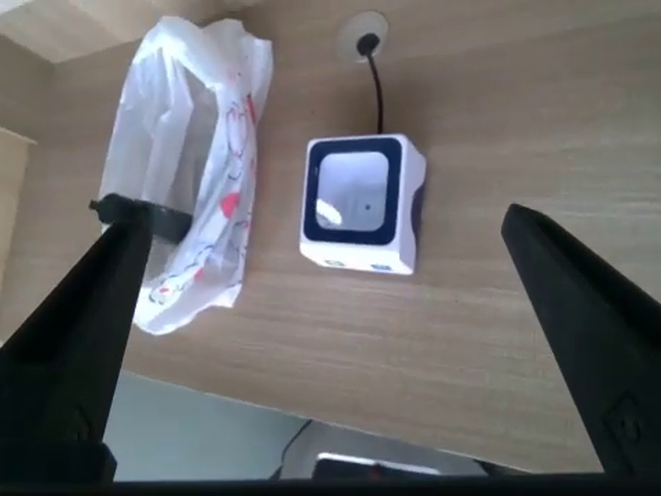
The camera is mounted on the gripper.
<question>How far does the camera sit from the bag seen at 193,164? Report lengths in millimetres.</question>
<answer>546 millimetres.</answer>
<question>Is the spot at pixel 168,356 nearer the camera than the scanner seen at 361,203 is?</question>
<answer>No.</answer>
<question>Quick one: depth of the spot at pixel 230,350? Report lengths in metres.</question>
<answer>0.484 metres.</answer>
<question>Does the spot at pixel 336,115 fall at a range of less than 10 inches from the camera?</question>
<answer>No.</answer>
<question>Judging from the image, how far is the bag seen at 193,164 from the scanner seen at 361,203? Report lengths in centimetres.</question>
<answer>26.2 centimetres.</answer>
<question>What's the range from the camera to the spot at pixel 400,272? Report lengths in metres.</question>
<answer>0.413 metres.</answer>
